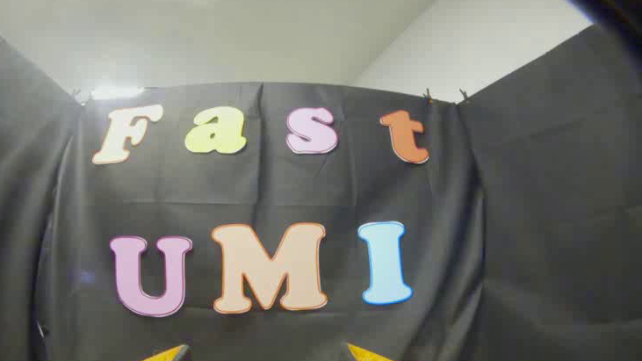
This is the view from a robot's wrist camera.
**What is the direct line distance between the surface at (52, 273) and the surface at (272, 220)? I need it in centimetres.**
88.5

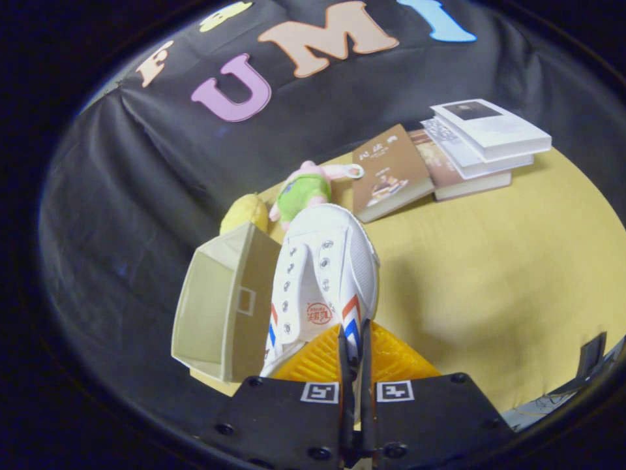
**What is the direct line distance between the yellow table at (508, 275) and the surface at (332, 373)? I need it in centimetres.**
31.3

